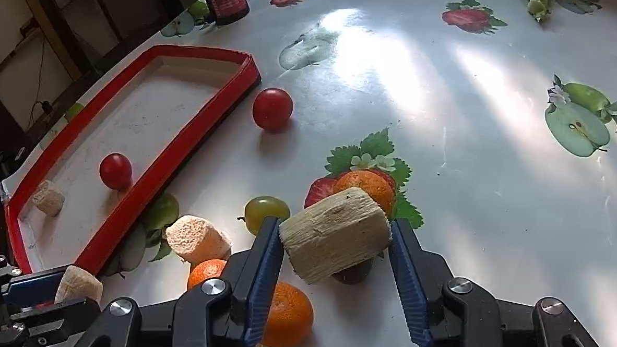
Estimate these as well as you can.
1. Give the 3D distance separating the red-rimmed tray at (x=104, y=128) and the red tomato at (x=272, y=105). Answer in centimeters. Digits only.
24.6
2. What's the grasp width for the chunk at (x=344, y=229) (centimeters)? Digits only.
3.6
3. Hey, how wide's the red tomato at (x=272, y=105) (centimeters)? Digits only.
3.1
